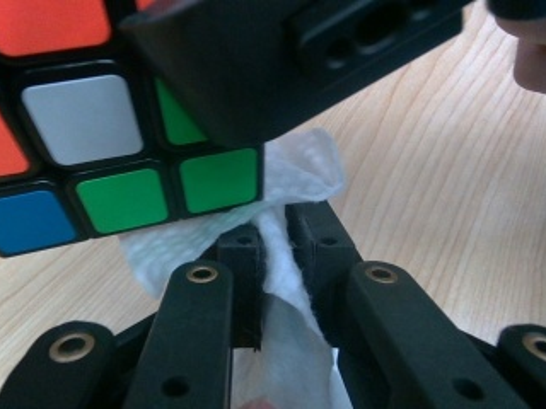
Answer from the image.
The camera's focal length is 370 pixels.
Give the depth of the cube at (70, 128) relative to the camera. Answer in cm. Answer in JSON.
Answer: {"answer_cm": 4.8}
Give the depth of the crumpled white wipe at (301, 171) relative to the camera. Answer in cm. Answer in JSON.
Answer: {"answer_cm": 11.5}
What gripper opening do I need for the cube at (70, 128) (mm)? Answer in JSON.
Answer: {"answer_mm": 12}
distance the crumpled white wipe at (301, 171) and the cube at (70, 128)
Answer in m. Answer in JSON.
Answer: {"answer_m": 0.079}
